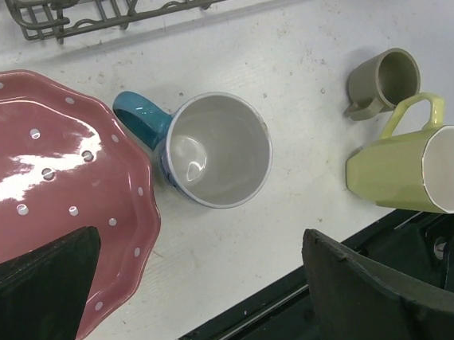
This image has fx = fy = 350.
If a pan meant to centre the mug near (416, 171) went the right way but far too far, which edge of the view would the mug drift toward, left or right? left
Hit the pink plate near (13, 166) from its right side, as seen in the image: would it move toward the picture's middle? no
Would taping a card over the left half of the image leave the mug mostly uncovered? yes
If you read the photo like a line of English text, does the pink plate near (13, 166) come after or before the middle? before
